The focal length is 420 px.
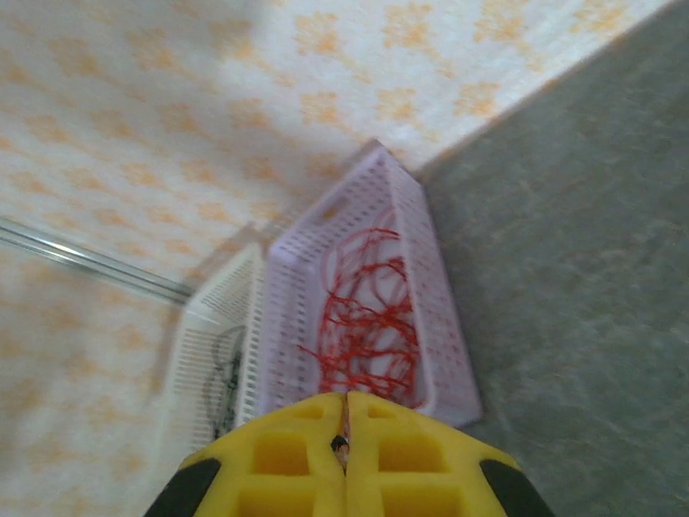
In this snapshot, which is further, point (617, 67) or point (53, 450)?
point (53, 450)

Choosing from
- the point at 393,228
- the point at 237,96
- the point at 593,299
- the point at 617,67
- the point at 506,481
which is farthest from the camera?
the point at 393,228

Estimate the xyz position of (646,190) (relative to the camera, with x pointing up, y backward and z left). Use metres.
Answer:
(0.053, -0.341, -0.244)

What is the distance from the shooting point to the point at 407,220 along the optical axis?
0.450 meters

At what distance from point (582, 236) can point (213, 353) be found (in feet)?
2.046

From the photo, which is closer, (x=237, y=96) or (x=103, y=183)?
(x=237, y=96)

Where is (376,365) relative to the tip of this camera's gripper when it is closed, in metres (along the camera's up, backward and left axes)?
(-0.093, -0.396, -0.031)

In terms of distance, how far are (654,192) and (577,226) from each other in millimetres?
62

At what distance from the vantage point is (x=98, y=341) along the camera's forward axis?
0.784 metres

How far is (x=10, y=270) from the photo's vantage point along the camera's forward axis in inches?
28.77

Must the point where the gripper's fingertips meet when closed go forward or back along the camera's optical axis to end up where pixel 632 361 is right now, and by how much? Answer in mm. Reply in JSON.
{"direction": "forward", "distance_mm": 208}

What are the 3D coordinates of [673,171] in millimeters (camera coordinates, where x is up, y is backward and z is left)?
(66, -332, -258)

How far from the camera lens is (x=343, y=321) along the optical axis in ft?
1.840

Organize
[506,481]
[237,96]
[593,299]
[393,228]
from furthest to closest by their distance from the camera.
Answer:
[393,228], [237,96], [593,299], [506,481]

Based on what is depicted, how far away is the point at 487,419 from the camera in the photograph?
36.6cm

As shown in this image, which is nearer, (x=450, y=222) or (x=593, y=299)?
(x=593, y=299)

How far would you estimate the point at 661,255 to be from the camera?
1.030ft

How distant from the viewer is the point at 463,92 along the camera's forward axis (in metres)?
0.490

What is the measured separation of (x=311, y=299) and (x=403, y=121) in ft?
0.949

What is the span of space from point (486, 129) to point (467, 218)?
12.2 centimetres

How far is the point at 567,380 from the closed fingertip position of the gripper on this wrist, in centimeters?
29.9

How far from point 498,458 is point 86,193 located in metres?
0.764

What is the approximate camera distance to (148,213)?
712 mm

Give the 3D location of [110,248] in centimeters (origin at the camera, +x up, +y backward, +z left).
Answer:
(1.3, -80.4, 45.9)

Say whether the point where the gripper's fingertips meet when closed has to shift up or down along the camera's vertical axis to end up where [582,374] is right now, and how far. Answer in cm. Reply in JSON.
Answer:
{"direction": "down", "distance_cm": 5.7}

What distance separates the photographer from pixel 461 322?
1.405 feet

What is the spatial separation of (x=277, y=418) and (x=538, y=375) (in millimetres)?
328
